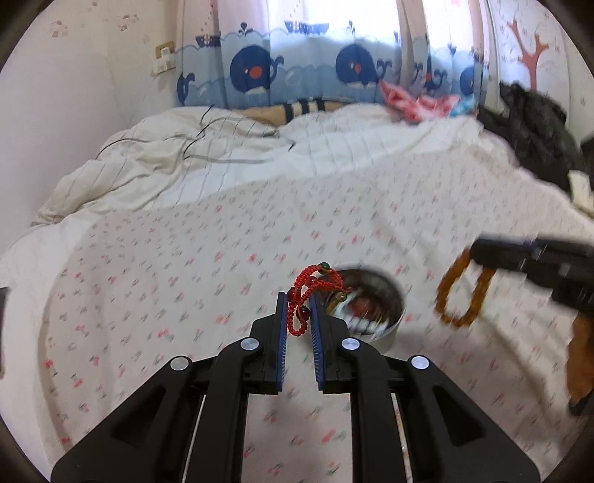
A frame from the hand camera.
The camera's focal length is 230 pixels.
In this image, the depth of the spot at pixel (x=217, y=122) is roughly 30.0 in.
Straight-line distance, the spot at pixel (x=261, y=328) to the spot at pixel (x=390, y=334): 5.5 in.
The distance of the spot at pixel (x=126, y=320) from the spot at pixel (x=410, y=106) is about 42.9 in.
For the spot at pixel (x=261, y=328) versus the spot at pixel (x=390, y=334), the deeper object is the spot at pixel (x=390, y=334).
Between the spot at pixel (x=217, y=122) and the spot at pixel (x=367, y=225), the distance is 28.4 in.
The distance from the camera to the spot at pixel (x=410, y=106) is 28.9 in.
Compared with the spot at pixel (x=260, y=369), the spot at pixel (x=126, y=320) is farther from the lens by 6.7 in.
